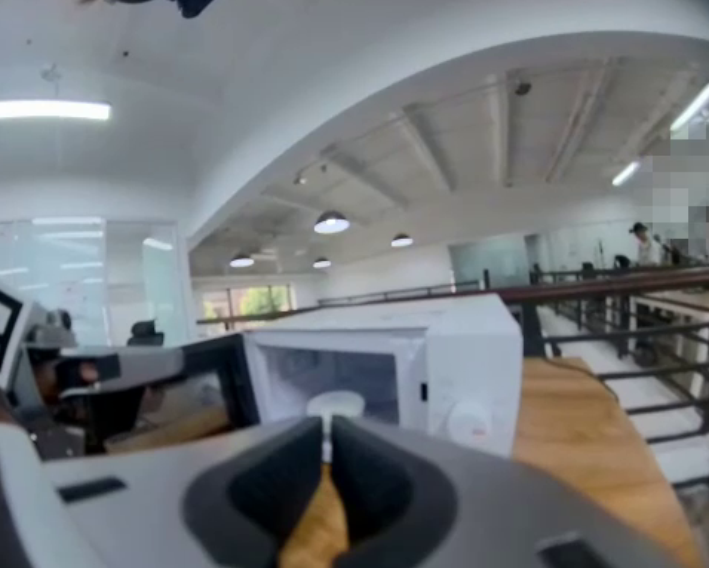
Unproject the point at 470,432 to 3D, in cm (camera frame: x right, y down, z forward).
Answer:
(10.3, 12.2, 15.8)

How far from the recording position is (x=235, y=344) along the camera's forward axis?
35.9 centimetres

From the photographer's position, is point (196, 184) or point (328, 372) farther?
point (196, 184)

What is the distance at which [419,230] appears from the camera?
5216 mm

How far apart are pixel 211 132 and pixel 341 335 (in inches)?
129.50

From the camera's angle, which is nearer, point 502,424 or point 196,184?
point 502,424

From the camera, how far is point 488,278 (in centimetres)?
461.1

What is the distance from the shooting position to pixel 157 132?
1999 mm

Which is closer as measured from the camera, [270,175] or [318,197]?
[270,175]

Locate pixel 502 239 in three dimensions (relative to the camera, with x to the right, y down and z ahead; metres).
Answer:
(3.158, -0.988, 4.444)

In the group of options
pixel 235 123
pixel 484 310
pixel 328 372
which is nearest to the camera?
pixel 484 310

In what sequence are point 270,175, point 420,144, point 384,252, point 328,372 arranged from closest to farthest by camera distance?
point 328,372 → point 270,175 → point 420,144 → point 384,252

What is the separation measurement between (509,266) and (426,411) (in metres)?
5.281

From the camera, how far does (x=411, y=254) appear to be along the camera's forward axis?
526.0 cm

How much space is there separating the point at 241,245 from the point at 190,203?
266.2 centimetres

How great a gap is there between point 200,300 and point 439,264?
17.968ft

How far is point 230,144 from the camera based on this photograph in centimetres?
195.8

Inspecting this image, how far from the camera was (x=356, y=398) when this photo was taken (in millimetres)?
362

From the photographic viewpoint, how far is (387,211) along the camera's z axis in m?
5.501

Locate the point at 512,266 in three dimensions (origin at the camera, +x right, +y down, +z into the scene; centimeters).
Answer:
(334.4, -42.8, 434.9)

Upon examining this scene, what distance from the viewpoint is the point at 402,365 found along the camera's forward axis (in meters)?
0.237

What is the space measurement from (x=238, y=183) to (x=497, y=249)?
16.129 feet

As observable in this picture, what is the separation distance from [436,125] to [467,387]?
3.999 m
